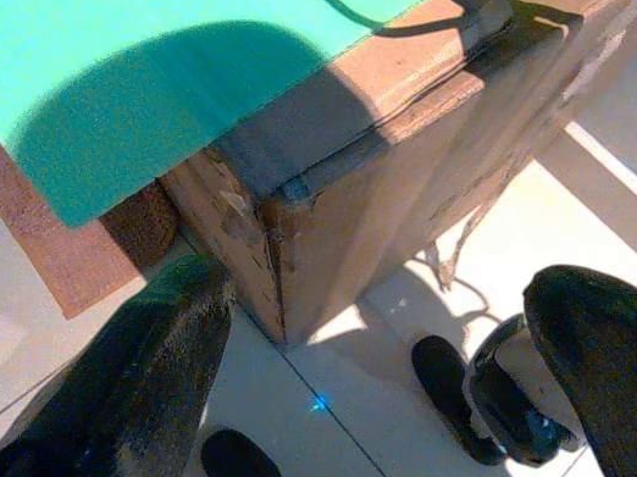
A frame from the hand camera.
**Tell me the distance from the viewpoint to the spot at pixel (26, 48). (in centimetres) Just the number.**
19.2

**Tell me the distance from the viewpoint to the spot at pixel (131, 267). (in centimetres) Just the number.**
69.2

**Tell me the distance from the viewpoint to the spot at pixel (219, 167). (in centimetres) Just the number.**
19.9

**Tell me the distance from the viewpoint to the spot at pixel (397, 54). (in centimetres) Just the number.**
20.9

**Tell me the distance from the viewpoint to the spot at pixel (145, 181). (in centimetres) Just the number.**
17.9

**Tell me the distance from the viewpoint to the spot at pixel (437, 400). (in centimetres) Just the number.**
62.9

